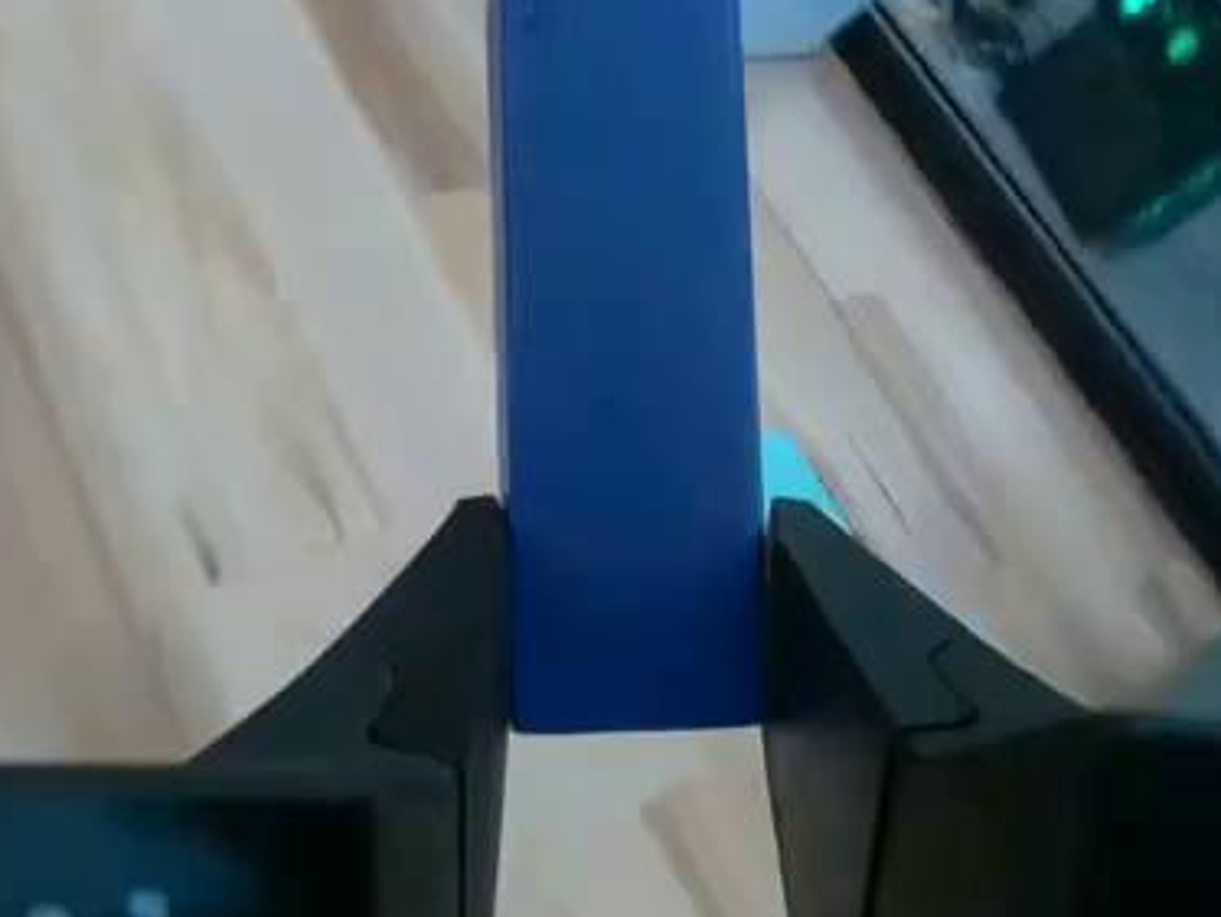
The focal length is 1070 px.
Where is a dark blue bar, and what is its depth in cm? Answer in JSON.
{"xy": [618, 57], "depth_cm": 10.1}
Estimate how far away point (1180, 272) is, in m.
2.597
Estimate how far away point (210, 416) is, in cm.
20.5
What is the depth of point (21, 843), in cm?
3.6
